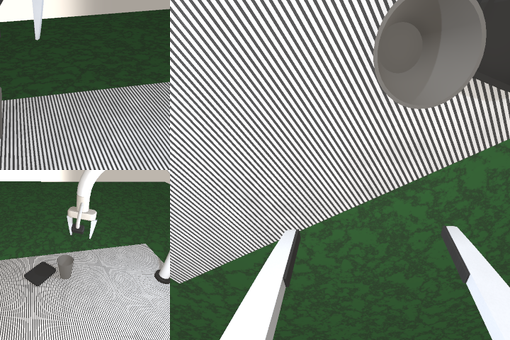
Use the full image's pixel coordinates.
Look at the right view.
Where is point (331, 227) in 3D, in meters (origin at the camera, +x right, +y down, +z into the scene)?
(-0.051, 0.368, 1.405)

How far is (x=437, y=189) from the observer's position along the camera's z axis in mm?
1227

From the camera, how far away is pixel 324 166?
333 millimetres

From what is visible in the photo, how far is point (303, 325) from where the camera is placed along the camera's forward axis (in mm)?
2074

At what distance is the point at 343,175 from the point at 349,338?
251.5 cm

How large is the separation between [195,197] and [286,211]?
0.148m

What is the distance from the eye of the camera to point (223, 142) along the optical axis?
1.048ft

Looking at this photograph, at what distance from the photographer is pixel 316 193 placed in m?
0.361

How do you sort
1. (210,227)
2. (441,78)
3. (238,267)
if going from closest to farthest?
(441,78) → (210,227) → (238,267)

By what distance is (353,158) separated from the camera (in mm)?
325

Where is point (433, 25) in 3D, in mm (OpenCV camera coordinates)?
(89, -137, 202)

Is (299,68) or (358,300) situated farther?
(358,300)

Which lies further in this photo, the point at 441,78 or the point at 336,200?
the point at 336,200

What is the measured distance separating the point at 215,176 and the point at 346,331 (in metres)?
2.378

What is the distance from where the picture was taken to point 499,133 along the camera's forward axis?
29.6 centimetres

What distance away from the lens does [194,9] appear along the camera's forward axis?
0.240 metres

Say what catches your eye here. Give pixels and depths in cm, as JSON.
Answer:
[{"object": "cup", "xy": [429, 50], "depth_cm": 23.0}]

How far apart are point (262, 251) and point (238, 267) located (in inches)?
11.05
